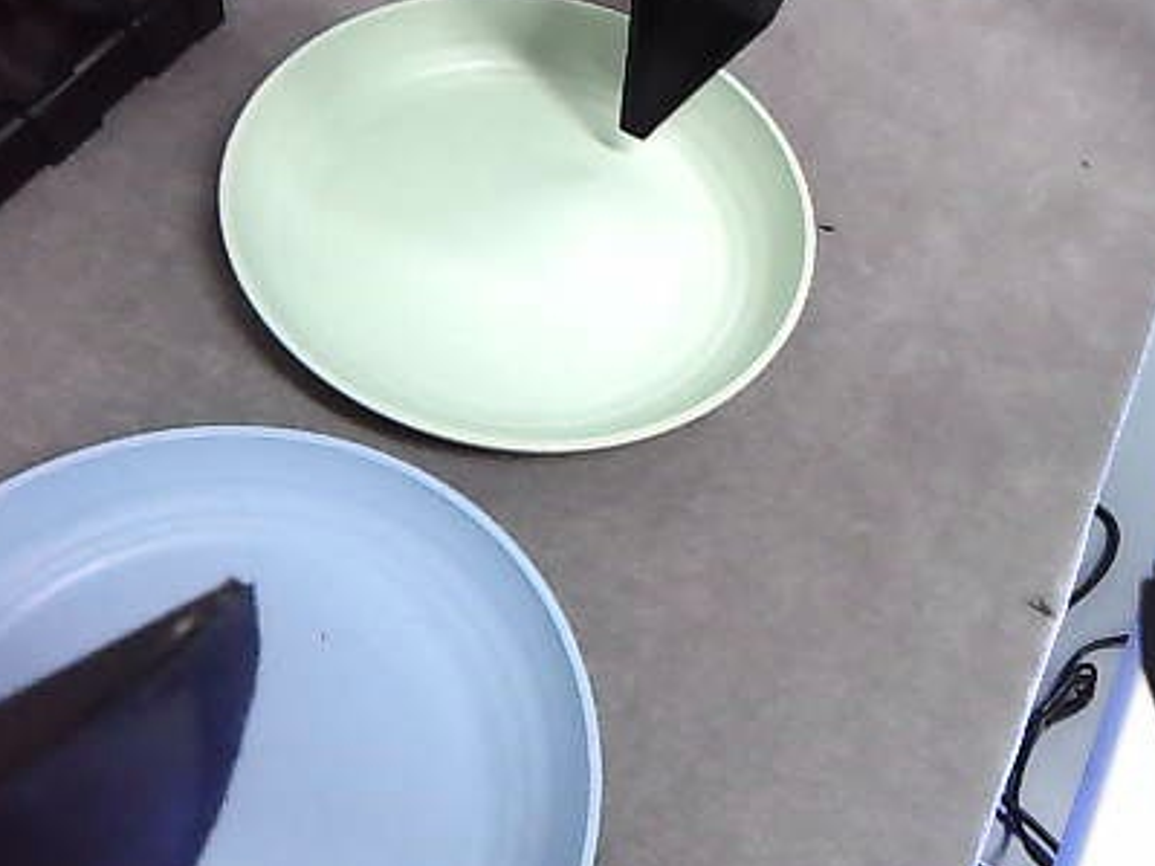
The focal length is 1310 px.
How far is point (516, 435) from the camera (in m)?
0.412
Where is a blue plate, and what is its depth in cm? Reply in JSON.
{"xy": [337, 731], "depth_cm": 9.6}
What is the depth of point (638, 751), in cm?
37.4
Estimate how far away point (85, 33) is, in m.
0.448
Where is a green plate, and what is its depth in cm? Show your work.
Location: (481, 236)
Edge pixels: (221, 223), (811, 223)
Span in the image = 811 - 221 = 590 px
Real span ≈ 20.0 cm
Distance from the camera = focal length × real span / span in the image = 1310 × 20.0 / 590 = 44.4 cm
